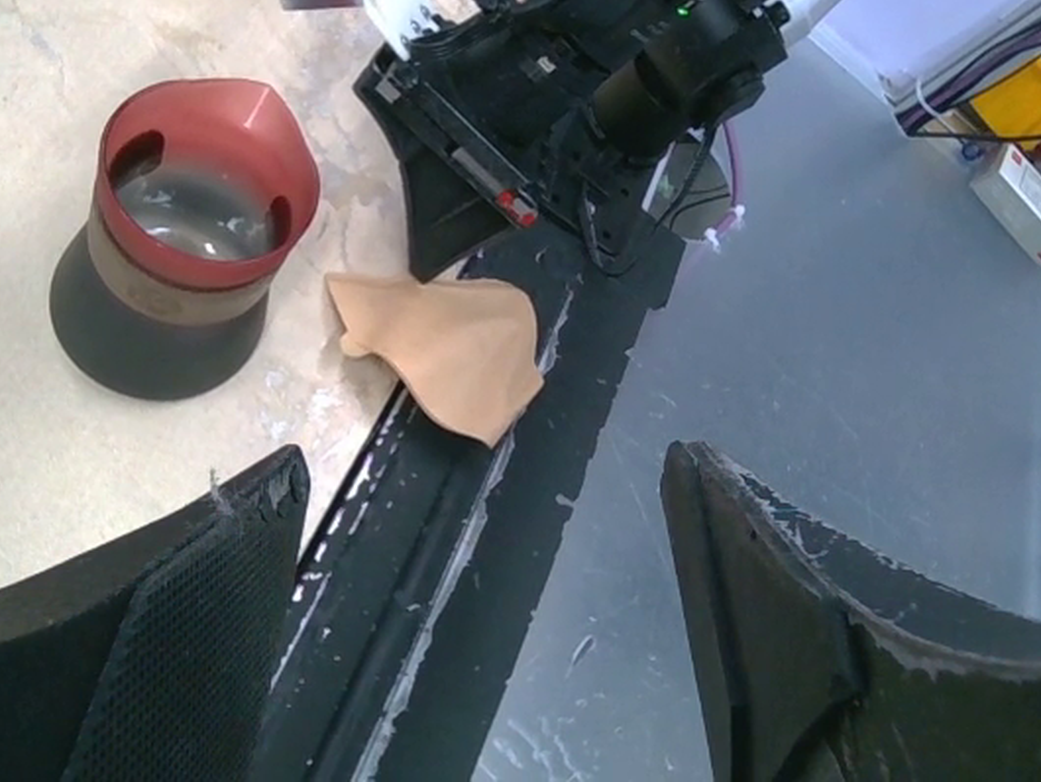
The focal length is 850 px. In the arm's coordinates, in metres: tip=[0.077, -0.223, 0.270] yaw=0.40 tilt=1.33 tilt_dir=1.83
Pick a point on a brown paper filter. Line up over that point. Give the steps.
Brown paper filter: at (450, 329)
Spot straight below the gripper: (223, 621)
Gap right in the picture ~ 0.088 m
Gap up in the picture ~ 0.149 m
Picture right, in the arm's axes = (cos(yaw), sin(yaw)) = (cos(0.40), sin(0.40)) = (0.921, 0.389)
Picture up, in the arm's axes = (-sin(yaw), cos(yaw)) = (-0.389, 0.921)
Move = gap right * picture right + gap up * picture up = 0.088 * (0.921, 0.389) + 0.149 * (-0.389, 0.921) = (0.023, 0.171) m
New position = tip + move = (0.077, -0.223) + (0.023, 0.171) = (0.100, -0.052) m
Distance to move = sqrt(0.023**2 + 0.171**2) = 0.173 m
Already lined up (within 0.02 m)? 0.173 >= 0.02, so no
